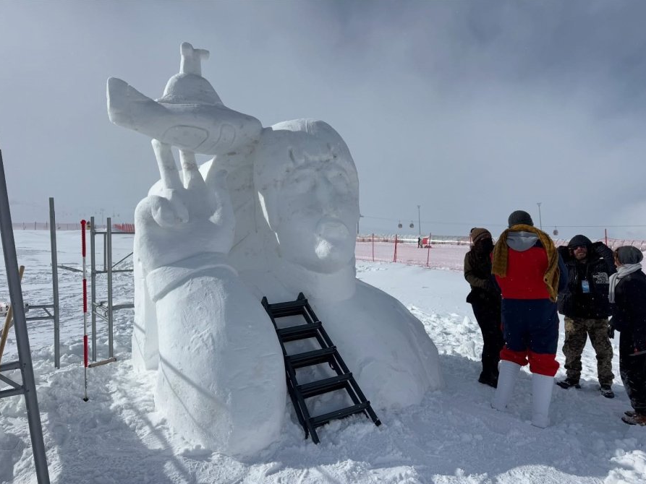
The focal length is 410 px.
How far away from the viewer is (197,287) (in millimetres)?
3001

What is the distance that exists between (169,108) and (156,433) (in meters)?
2.43

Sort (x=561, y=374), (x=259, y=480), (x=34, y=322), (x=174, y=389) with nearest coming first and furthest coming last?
(x=259, y=480) → (x=174, y=389) → (x=561, y=374) → (x=34, y=322)

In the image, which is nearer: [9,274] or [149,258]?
[9,274]

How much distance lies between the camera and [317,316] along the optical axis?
3535mm

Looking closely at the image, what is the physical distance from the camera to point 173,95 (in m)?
3.45

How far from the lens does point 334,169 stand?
3.60 metres

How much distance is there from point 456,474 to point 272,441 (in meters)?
1.12

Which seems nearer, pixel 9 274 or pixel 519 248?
pixel 9 274

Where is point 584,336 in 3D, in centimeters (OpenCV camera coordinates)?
(258, 93, 403)

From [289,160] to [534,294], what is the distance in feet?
7.34

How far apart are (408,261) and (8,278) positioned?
52.7 ft

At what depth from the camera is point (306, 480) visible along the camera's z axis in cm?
225

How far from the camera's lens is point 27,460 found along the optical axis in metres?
2.57

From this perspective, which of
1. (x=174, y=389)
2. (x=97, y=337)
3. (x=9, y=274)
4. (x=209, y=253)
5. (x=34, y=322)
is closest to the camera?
(x=9, y=274)

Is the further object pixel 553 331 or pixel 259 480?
pixel 553 331

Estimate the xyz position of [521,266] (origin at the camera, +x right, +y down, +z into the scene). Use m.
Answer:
(1.52, 0.19, 3.13)

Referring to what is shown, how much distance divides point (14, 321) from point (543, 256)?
3.34m

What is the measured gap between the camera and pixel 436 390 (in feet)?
11.7

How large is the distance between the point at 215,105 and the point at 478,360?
13.1 feet

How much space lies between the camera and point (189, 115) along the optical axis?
130 inches

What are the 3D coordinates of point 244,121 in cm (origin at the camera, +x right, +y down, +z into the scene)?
(-69, -106, 358)

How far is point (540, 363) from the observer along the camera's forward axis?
10.2 feet
